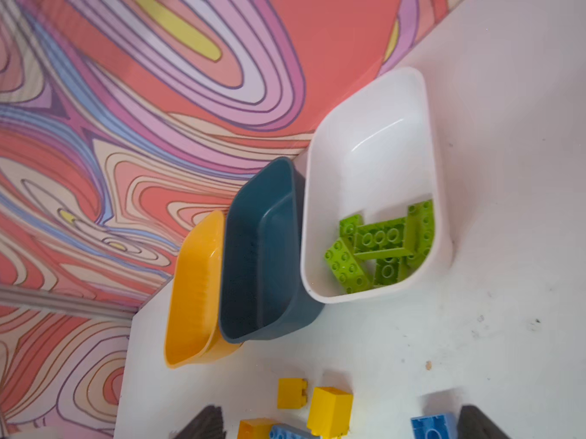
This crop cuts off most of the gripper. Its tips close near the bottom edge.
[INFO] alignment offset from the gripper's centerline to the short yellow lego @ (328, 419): 5 millimetres to the left, then 180 millimetres down
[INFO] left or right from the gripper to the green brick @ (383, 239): right
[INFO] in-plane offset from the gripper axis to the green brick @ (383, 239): 52 millimetres to the right, then 34 millimetres down
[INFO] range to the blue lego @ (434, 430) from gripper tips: 183 millimetres
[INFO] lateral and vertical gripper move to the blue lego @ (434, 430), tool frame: 83 millimetres to the right, then 138 millimetres down
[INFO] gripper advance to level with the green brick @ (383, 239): 217 millimetres
